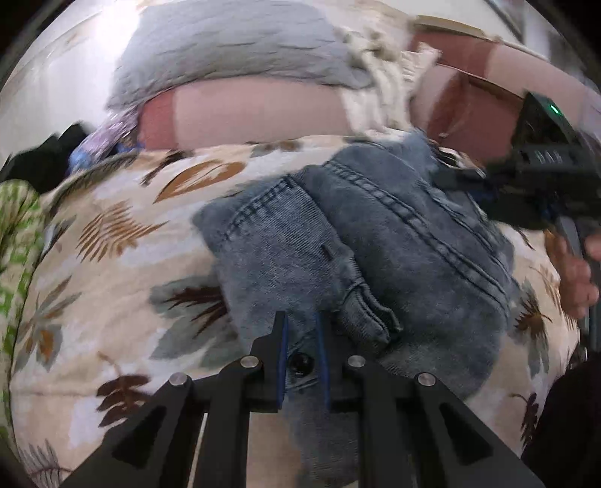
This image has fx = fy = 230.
1. For this photo, is the surface at (360,262) or the surface at (174,208) closer to the camera?
the surface at (360,262)
2. Tell me the distance between the camera and the surface at (335,363).
74 millimetres
3. Is the surface at (421,350) located more distant from the camera compared to the surface at (133,204)?
no
4. distance from camera to the surface at (311,314)?
110 millimetres
